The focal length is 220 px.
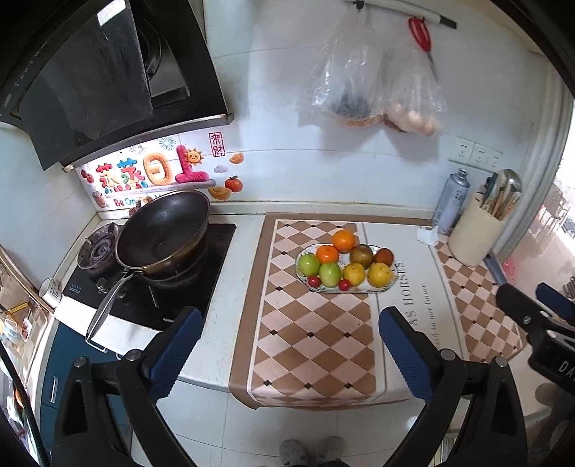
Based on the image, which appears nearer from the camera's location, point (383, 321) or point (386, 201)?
point (383, 321)

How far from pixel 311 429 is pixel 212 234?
1055mm

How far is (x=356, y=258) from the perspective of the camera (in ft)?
1.791

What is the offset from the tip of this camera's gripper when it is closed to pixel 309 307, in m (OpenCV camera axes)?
(0.050, 0.118, 0.381)

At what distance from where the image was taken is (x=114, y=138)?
0.458 m

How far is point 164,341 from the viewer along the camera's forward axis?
0.255 feet

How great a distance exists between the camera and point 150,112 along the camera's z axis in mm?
306

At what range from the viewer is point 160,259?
55.7 cm

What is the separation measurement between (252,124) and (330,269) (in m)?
0.442

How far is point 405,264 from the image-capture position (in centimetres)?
58.3

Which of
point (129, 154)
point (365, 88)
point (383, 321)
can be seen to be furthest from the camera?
point (129, 154)

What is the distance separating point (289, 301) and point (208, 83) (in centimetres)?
54.7

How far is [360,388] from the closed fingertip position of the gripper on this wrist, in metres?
0.383

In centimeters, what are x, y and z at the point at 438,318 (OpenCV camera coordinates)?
(39.0, 19.3, 45.4)

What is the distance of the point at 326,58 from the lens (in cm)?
32.5

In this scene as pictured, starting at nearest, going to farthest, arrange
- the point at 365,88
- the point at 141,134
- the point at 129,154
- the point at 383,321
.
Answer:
the point at 383,321
the point at 365,88
the point at 141,134
the point at 129,154

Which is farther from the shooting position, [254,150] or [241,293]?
[254,150]

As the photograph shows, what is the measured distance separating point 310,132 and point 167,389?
619 millimetres

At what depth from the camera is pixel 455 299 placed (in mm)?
482

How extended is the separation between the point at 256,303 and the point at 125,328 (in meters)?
0.397

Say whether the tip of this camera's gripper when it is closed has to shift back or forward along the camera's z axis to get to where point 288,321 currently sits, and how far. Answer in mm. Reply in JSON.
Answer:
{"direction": "forward", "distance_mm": 359}

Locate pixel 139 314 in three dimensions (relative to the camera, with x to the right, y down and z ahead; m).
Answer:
(-0.416, 0.196, 0.488)

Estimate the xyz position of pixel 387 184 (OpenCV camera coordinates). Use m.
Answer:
(0.321, -0.195, 0.649)

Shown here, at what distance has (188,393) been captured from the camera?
0.960 metres

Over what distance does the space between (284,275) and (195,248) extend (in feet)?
0.808

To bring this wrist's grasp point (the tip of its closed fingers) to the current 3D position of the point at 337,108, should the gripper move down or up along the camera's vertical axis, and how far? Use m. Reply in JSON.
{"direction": "up", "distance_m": 0.317}
